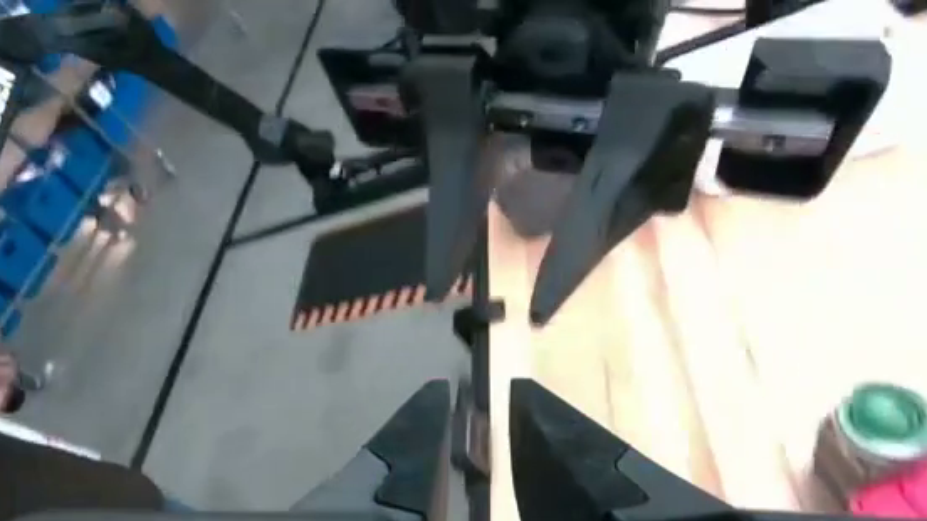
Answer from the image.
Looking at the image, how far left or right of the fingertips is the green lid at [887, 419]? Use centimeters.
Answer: Right: 24.0 cm
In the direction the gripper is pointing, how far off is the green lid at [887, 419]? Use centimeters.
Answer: 15.7 cm
